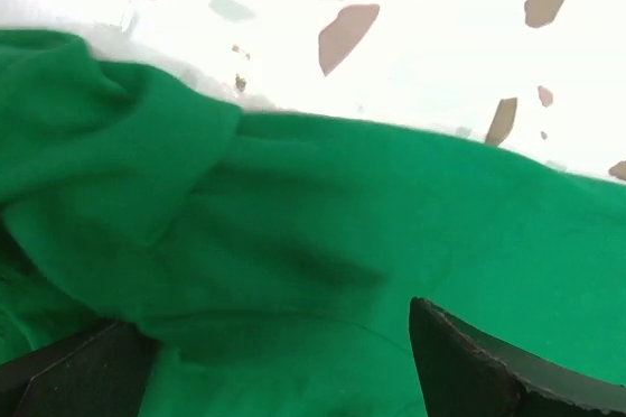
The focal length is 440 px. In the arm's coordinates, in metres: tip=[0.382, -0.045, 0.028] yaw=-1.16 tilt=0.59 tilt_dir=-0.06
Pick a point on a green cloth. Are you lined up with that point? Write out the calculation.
Green cloth: pixel (269, 243)
Where the gripper would land: (279, 304)
Offset right in the picture ~ -0.002 m
Offset up in the picture ~ 0.020 m
Picture right, in the arm's axes = (cos(yaw), sin(yaw)) = (cos(-1.16), sin(-1.16)) = (0.399, -0.917)
Picture up, in the arm's axes = (-sin(yaw), cos(yaw)) = (0.917, 0.399)
Move = offset right * picture right + offset up * picture up = -0.002 * (0.399, -0.917) + 0.020 * (0.917, 0.399) = (0.018, 0.010) m
Target = tip + move = (0.382, -0.045) + (0.018, 0.010) = (0.400, -0.035) m
Length of the move = sqrt(0.018**2 + 0.010**2) = 0.021 m
Lined up (within 0.02 m)? 0.021 >= 0.02, so no
